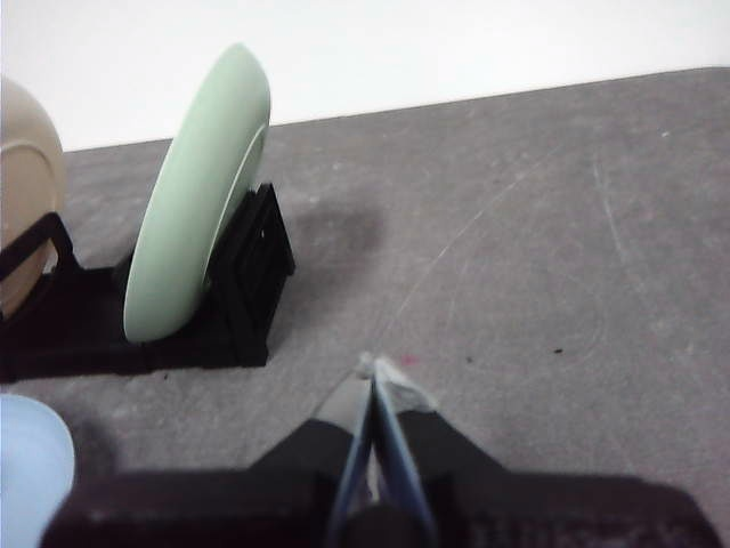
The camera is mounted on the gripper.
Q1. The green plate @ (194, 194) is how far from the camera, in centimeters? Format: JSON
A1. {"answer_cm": 24.8}

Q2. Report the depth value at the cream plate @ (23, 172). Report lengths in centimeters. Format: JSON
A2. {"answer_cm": 35.2}

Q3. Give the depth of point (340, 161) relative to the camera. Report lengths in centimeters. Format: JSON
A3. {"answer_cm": 60.9}

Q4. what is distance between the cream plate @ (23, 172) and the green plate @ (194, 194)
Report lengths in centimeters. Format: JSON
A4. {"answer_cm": 18.8}

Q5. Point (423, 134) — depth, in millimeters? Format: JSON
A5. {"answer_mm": 644}

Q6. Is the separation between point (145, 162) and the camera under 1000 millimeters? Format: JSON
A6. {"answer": true}

